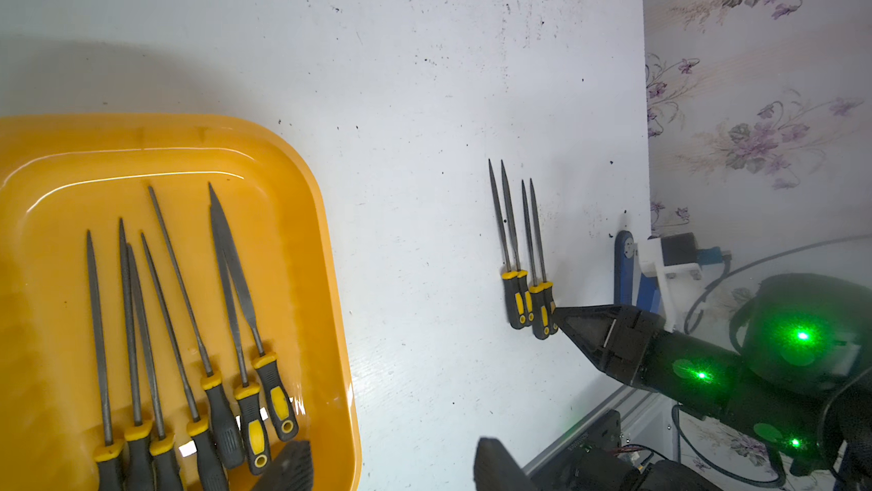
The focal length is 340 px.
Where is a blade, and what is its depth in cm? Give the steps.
Location: (489, 159)
Edge pixels: (489, 159), (508, 269)
Span in the image = √((508 - 489)² + (269 - 159)²) = 112 px
Physical span ≈ 11.4 cm
Depth = focal length × physical span / span in the image = 340 × 11.4 / 112 = 34.6 cm
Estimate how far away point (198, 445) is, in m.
0.221
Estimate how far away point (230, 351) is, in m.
0.242
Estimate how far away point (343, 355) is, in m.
0.219
